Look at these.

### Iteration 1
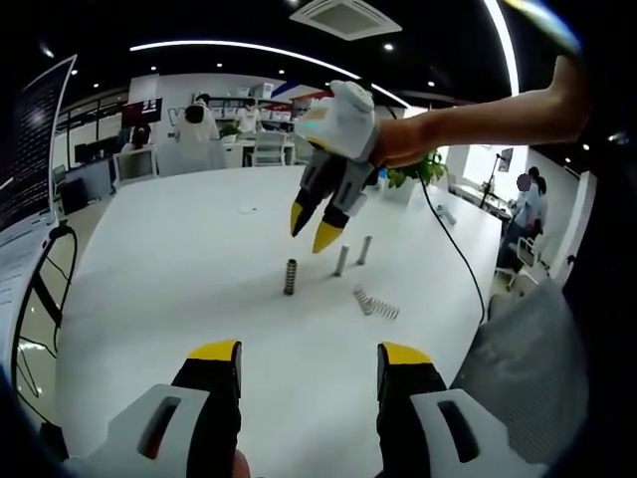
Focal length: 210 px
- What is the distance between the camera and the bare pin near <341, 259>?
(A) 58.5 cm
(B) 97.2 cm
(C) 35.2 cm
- (C) 35.2 cm
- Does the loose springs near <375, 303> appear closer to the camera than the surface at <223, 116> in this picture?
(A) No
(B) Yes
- (B) Yes
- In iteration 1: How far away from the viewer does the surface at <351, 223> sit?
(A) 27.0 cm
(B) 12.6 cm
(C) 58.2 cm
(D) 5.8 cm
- (C) 58.2 cm
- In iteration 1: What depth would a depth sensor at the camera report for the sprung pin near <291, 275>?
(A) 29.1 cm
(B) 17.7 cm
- (A) 29.1 cm

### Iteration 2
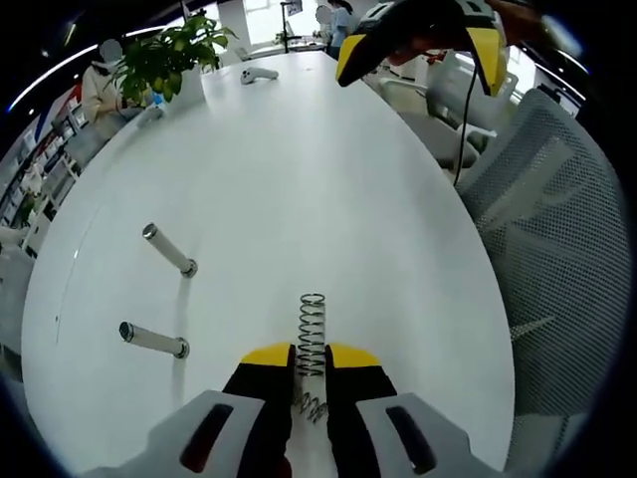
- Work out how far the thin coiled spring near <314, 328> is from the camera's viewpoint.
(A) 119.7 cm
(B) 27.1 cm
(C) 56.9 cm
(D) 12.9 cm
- (D) 12.9 cm
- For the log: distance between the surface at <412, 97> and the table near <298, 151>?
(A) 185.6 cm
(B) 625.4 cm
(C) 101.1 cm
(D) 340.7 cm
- (D) 340.7 cm
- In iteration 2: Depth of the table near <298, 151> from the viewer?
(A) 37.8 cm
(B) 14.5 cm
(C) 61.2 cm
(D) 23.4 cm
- (D) 23.4 cm
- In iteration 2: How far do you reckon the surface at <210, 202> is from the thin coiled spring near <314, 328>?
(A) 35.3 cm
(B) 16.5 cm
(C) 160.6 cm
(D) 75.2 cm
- (B) 16.5 cm
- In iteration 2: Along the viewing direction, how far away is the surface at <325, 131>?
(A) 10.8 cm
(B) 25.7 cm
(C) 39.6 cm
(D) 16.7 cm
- (B) 25.7 cm
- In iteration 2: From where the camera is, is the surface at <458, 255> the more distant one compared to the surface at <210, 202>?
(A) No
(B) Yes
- (A) No
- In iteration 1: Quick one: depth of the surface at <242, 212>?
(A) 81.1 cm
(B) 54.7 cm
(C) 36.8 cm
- (B) 54.7 cm
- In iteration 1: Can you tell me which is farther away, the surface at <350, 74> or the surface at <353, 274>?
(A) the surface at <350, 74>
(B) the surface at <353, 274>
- (A) the surface at <350, 74>
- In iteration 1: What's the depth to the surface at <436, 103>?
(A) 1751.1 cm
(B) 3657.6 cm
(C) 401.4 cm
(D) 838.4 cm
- (C) 401.4 cm
